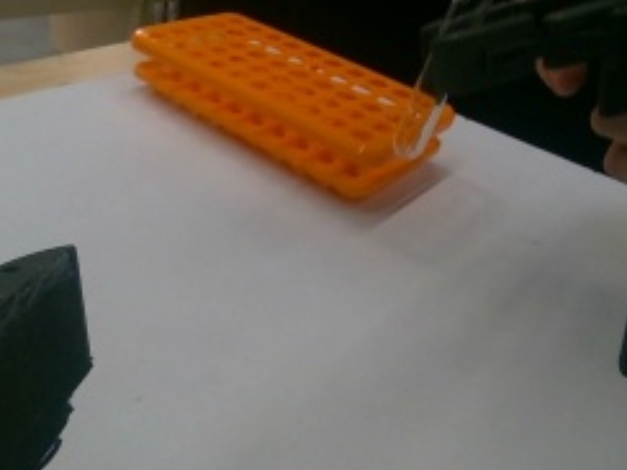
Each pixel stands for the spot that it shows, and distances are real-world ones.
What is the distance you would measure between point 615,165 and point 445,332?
11.7 cm

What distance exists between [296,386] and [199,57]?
0.28 metres

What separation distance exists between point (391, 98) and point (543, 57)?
21.0 cm

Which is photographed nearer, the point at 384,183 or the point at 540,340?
the point at 540,340

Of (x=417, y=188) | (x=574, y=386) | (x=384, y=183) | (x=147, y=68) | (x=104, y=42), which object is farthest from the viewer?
(x=104, y=42)

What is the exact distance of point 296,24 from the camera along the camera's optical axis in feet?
4.60

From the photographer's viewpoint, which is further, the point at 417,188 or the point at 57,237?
the point at 417,188

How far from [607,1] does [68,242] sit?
0.28 metres

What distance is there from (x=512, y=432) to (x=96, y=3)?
1791 mm

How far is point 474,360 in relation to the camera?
28.8 cm

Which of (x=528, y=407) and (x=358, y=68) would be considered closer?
(x=528, y=407)

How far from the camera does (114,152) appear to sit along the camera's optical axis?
1.271 ft

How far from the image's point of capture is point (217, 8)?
144.5 centimetres

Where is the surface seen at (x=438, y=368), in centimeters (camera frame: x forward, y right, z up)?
(27.9, 6.2, -6.7)

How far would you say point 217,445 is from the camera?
221mm

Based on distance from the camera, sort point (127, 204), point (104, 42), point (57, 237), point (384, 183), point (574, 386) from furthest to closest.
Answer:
1. point (104, 42)
2. point (384, 183)
3. point (127, 204)
4. point (57, 237)
5. point (574, 386)

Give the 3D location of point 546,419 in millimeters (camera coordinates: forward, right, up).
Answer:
(264, 110, -88)

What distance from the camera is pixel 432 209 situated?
1.323 feet

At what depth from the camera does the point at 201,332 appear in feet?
0.88

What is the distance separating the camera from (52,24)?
82.82 inches

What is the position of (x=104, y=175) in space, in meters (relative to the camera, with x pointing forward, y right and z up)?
(0.362, -0.138, 0.039)

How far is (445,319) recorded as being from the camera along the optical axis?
0.31 metres

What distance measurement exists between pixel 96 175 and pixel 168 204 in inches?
2.15
